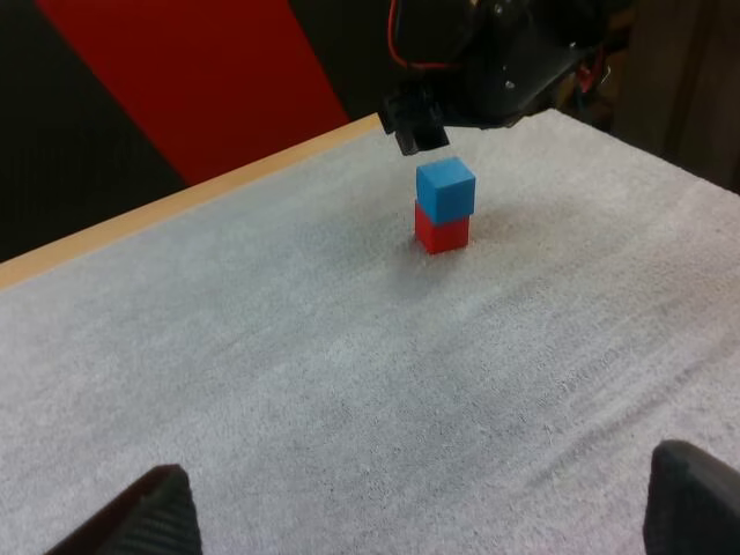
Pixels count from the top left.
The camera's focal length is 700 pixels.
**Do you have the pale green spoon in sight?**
No.

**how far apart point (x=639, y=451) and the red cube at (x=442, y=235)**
255 mm.

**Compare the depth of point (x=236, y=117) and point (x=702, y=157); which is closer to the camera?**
Point (x=236, y=117).

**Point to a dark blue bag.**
I can't answer that: there isn't a dark blue bag in the photo.

